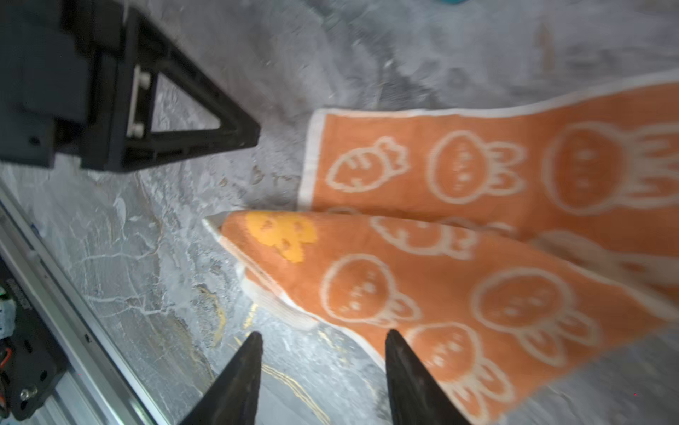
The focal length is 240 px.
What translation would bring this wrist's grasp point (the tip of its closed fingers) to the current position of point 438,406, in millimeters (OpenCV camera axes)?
(32, -1, -31)

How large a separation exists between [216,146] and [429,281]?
6.04 inches

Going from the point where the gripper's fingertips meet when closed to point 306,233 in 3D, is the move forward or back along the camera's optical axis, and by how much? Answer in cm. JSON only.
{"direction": "forward", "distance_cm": 7.5}

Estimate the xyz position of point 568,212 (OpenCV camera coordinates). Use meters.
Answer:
(0.167, 0.003, 0.161)

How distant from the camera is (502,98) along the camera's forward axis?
0.183 m

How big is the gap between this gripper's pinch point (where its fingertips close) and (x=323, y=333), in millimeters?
106

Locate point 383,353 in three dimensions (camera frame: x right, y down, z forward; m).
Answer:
(0.044, 0.100, 0.174)

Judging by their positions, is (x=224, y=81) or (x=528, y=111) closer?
(x=528, y=111)

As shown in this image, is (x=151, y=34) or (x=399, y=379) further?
(x=151, y=34)

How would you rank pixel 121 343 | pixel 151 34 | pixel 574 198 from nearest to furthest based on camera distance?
pixel 151 34
pixel 574 198
pixel 121 343

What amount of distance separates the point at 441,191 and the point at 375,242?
0.066 m

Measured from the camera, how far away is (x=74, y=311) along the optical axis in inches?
9.58

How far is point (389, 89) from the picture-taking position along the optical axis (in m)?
0.200

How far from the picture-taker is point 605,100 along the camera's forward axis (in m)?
0.163

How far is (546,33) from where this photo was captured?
0.179m

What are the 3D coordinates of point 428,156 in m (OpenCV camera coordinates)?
(0.079, -0.037, 0.178)

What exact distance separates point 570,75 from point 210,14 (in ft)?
1.050

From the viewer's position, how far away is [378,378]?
18.0 centimetres

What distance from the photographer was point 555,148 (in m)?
0.167

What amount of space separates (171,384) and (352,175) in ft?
0.773

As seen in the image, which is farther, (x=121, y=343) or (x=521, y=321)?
(x=121, y=343)

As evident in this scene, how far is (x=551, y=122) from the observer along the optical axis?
17.0 cm

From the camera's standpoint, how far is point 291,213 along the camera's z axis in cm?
17.8

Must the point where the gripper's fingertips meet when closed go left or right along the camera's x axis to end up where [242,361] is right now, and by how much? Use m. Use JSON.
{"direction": "left", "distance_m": 0.025}

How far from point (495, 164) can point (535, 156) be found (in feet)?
0.086

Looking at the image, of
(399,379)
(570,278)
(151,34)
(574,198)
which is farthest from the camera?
(574,198)

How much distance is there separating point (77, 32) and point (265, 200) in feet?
0.462
